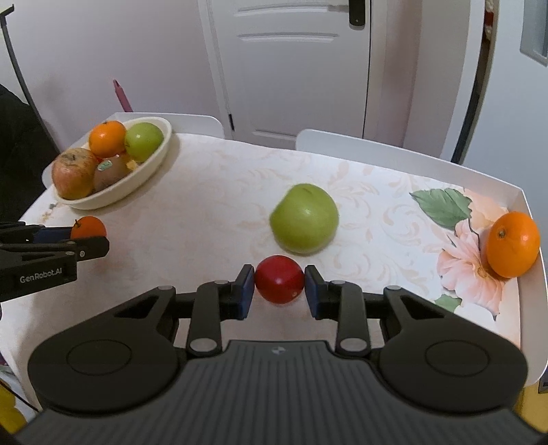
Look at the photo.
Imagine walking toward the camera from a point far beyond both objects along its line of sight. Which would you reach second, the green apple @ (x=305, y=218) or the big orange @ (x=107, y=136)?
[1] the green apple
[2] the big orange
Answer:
[1]
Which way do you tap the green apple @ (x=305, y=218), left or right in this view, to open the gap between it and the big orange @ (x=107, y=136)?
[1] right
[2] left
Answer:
[1]
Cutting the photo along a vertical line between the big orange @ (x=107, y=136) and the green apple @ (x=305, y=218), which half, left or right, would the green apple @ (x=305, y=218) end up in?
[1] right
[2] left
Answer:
[1]
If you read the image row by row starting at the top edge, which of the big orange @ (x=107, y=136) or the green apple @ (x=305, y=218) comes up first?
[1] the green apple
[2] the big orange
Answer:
[2]
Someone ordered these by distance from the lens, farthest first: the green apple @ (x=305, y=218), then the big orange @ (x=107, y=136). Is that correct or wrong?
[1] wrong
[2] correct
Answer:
[1]
